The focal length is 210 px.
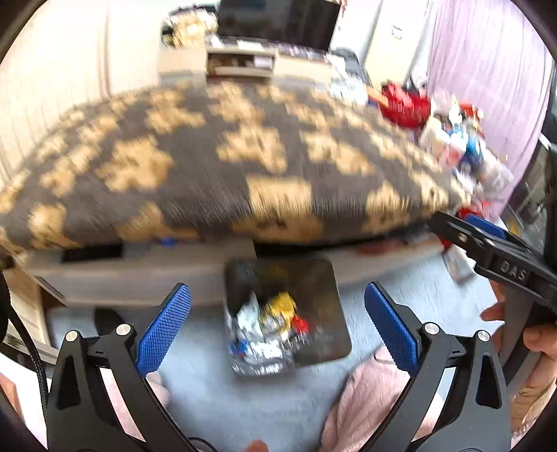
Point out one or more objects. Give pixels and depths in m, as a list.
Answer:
- trash bin (323, 313): 0.392 m

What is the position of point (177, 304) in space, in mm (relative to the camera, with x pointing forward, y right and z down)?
(96, -52, 41)

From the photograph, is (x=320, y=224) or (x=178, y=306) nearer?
(x=178, y=306)

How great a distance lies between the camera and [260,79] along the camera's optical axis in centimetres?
145.2

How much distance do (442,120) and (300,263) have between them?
2.428ft

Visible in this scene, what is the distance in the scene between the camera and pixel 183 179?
0.236m

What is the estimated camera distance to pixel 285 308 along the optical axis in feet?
1.484

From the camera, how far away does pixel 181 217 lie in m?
0.214

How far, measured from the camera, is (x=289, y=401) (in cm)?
38.8

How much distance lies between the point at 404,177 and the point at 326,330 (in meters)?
0.327

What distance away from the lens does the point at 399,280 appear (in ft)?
2.234

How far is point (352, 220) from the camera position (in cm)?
29.9

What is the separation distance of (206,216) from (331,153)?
22.9 centimetres

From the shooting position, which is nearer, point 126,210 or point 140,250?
point 126,210

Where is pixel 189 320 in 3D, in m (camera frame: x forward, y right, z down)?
(0.478, -0.229, 0.249)

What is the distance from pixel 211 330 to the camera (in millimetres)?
477

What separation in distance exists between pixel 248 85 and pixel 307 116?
0.266 meters

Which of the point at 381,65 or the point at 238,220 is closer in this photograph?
the point at 238,220
